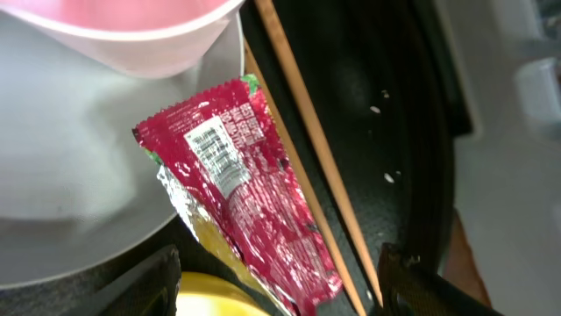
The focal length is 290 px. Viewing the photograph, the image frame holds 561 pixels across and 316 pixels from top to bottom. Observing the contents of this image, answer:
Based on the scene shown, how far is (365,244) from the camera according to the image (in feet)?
0.572

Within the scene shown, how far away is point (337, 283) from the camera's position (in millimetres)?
165

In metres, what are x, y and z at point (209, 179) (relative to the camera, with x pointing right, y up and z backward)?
(-0.030, -0.009, -0.119)

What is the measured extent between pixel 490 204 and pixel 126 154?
20.4 centimetres

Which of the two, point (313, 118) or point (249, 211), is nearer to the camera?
point (249, 211)

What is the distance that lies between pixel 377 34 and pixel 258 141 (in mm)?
102

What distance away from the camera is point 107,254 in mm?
138

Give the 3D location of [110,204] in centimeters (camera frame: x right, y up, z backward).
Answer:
(-8.3, -2.2, -13.8)

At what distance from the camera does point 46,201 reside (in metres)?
0.131

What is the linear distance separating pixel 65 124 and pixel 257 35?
0.103 m

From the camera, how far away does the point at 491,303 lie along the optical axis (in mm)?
203

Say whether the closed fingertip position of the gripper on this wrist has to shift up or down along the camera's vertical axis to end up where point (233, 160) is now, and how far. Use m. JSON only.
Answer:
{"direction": "up", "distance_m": 0.033}

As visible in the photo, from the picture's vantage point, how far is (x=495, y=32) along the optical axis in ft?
0.420

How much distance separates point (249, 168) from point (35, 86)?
103 millimetres

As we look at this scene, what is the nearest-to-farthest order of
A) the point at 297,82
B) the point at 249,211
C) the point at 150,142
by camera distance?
the point at 150,142
the point at 249,211
the point at 297,82

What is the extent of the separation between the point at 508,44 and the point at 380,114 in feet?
0.221

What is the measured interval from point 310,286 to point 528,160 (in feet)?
0.416

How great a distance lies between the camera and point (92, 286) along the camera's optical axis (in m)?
0.137

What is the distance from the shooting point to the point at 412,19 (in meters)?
0.159

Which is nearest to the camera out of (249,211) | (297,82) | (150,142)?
(150,142)

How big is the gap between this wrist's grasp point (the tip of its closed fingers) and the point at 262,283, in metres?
0.049

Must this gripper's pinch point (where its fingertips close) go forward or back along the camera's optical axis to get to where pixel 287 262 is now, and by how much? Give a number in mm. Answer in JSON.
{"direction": "forward", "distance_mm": 48}

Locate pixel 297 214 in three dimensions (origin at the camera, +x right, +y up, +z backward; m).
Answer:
(0.008, -0.028, -0.143)

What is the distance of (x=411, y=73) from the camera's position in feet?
0.549

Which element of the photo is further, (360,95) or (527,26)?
(360,95)

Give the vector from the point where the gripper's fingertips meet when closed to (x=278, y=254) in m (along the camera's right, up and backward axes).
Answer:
(0.000, -0.014, -0.045)

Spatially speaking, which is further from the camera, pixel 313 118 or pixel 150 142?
pixel 313 118
